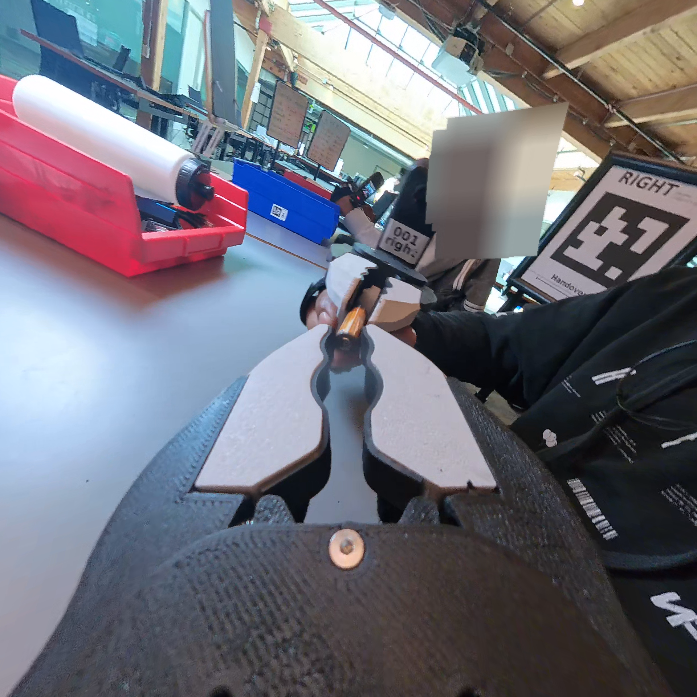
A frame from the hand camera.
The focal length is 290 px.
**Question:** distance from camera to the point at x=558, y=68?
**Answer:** About 3758 mm

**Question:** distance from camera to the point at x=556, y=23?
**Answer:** About 3458 mm

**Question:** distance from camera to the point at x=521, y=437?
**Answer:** About 318 mm

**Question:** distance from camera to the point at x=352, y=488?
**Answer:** About 220 mm

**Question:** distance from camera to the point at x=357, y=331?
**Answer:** About 142 mm

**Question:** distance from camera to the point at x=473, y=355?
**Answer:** About 424 mm

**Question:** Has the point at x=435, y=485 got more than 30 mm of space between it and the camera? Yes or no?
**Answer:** Yes

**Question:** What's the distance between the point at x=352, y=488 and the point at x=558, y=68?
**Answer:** About 5783 mm

